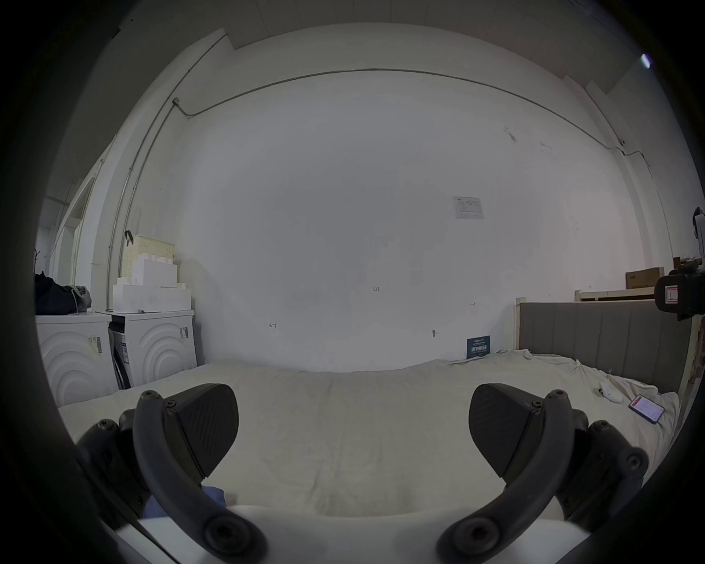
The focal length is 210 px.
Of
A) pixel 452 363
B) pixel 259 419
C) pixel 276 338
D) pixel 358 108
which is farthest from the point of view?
pixel 358 108

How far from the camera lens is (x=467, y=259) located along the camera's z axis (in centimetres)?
118.9

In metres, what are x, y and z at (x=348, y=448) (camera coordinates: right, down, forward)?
(-0.012, 0.437, 0.436)

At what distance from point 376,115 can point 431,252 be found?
1.189 meters

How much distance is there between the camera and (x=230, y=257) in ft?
4.230

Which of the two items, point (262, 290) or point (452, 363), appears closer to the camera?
point (452, 363)

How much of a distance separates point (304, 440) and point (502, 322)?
1324mm

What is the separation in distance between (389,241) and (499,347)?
1.021 meters

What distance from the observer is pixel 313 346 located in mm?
1203

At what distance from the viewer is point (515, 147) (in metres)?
1.222

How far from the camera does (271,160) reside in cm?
132.9

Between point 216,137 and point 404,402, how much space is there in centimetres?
251.4

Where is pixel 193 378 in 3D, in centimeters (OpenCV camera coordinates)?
(-82.3, 49.2, 78.9)

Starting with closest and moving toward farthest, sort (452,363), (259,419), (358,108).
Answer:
1. (259,419)
2. (452,363)
3. (358,108)

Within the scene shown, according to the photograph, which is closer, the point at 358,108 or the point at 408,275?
the point at 408,275

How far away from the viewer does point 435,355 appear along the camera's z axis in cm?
115.4

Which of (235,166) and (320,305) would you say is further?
(235,166)

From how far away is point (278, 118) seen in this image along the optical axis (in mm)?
1370

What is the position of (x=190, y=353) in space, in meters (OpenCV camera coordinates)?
(-1.094, 0.477, 1.067)

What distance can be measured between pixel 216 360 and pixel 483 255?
1982 millimetres

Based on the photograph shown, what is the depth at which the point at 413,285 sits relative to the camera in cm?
119.8

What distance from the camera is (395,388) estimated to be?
0.823 m

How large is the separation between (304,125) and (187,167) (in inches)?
48.74
